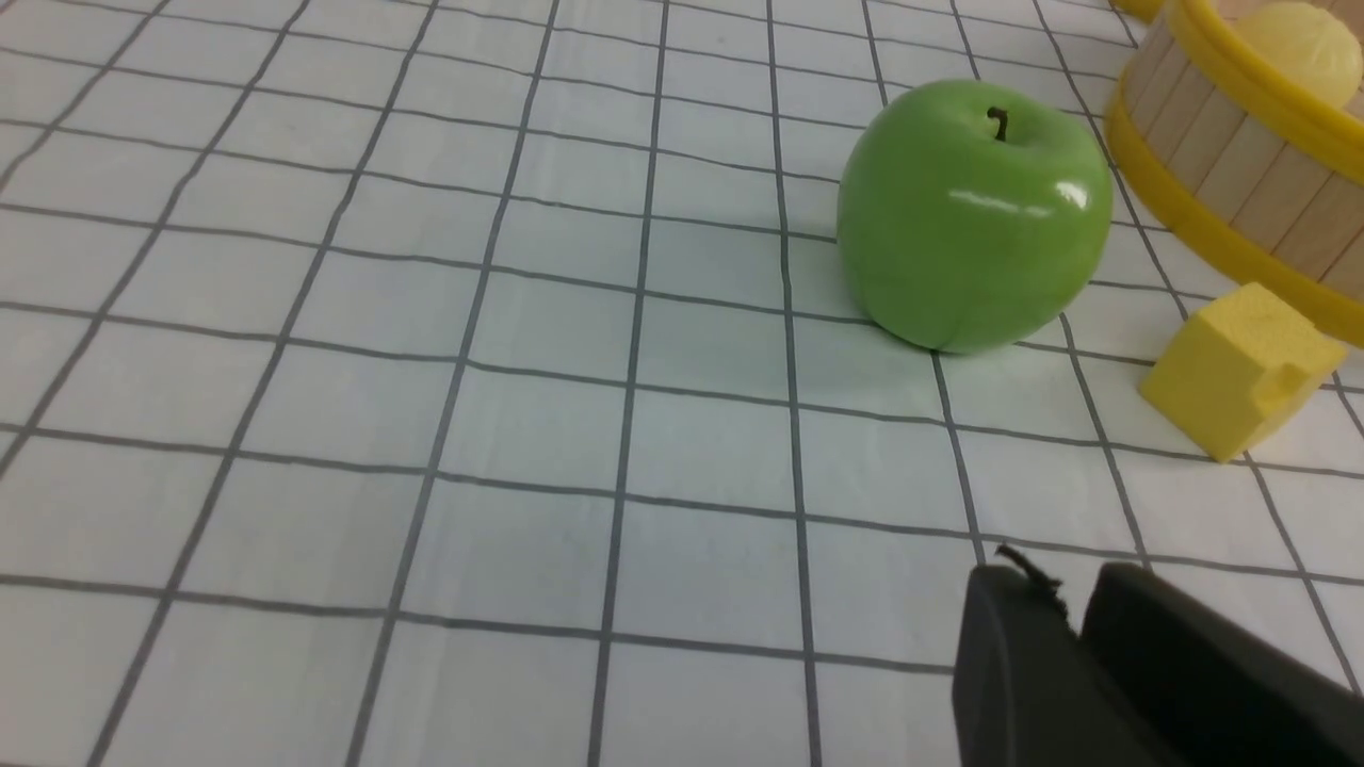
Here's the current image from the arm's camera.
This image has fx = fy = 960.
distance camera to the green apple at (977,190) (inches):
10
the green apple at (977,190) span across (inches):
3
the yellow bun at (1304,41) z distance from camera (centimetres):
38
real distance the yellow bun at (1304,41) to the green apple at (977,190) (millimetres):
217
